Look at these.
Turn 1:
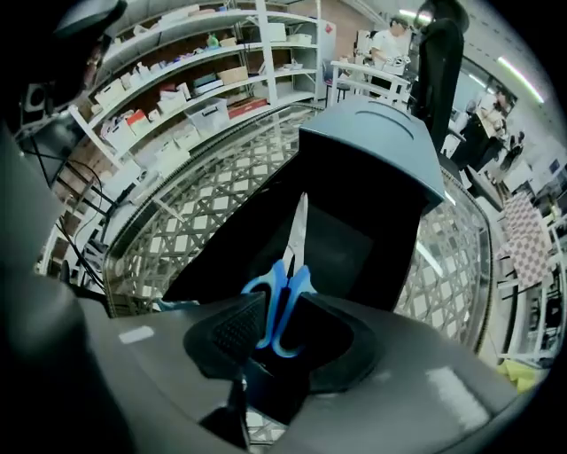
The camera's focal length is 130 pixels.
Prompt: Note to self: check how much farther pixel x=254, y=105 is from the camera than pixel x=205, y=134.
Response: Roughly 0.181 meters.

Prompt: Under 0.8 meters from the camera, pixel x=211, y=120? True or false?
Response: False.

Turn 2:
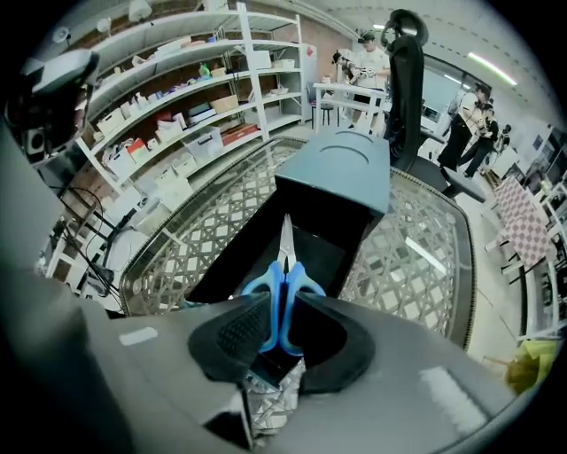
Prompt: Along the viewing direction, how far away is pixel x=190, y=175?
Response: Roughly 1.484 meters.

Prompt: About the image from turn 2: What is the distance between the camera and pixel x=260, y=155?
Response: Roughly 0.357 meters.

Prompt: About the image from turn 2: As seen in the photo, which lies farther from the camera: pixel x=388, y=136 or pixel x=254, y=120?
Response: Pixel x=254, y=120.

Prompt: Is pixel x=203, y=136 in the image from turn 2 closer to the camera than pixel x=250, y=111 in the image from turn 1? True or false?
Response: True.

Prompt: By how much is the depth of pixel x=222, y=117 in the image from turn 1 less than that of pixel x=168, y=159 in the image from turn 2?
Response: 0.247 meters.

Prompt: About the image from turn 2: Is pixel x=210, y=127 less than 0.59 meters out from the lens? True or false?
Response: False.

